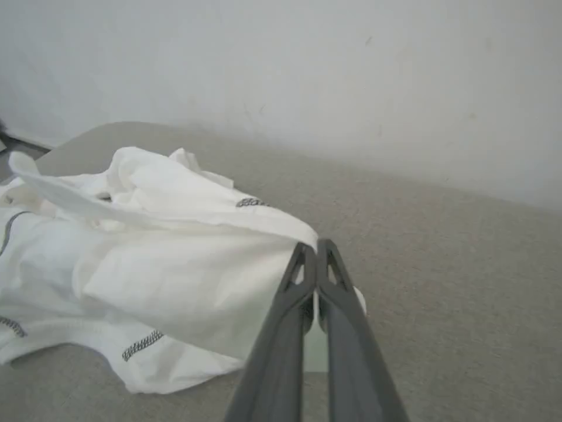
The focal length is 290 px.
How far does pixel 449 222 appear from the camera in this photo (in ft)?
0.908

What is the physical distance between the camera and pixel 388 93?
0.388 m

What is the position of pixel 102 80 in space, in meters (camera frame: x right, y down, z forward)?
(-0.434, -0.317, 0.746)

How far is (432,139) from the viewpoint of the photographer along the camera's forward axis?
0.396m

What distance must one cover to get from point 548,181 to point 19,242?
56.7 cm

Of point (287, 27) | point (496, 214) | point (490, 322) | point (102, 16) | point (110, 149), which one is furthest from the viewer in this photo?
point (102, 16)

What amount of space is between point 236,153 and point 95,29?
474 millimetres

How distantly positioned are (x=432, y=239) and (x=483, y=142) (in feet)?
0.652

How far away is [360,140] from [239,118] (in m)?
0.250

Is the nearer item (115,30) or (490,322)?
(490,322)

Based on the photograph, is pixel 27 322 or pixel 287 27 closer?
pixel 27 322

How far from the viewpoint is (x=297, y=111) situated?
1.625ft

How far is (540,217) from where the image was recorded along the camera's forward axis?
26.7 cm

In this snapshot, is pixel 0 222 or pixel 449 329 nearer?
pixel 449 329

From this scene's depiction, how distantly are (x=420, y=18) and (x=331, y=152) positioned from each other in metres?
0.245

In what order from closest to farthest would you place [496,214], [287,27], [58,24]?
[496,214] → [287,27] → [58,24]

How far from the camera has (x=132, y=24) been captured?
56.3 centimetres

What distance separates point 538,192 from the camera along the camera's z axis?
357 millimetres

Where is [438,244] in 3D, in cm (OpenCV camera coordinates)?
(14.8, 3.1, 25.7)

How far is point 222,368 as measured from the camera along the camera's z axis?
0.194 m

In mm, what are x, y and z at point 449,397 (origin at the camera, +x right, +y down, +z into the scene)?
(107, 120, 171)

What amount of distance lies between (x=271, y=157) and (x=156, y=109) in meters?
0.438

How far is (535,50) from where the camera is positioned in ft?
0.875
